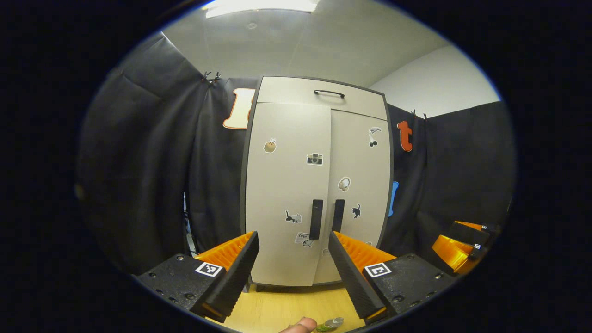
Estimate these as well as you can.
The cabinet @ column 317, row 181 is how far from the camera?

0.392m

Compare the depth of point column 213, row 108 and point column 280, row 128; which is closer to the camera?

Point column 280, row 128

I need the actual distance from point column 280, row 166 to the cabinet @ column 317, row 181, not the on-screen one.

0.106m

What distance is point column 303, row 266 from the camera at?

0.382m

